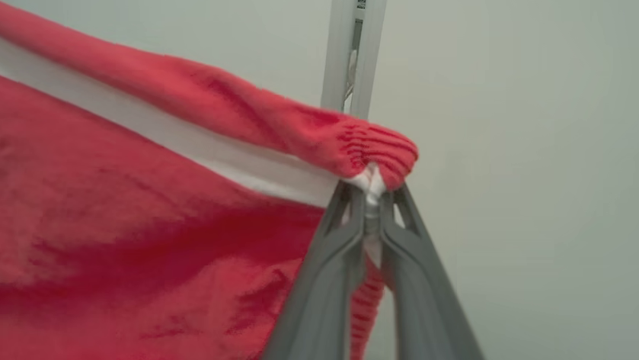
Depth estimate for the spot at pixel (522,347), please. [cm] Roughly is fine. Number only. 60
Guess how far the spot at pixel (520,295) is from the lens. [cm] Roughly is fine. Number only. 57
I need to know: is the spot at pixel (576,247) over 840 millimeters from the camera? no
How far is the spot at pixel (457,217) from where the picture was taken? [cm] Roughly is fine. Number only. 57
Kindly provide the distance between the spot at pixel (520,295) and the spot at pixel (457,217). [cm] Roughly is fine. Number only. 16
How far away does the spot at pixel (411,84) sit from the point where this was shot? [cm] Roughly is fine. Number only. 54
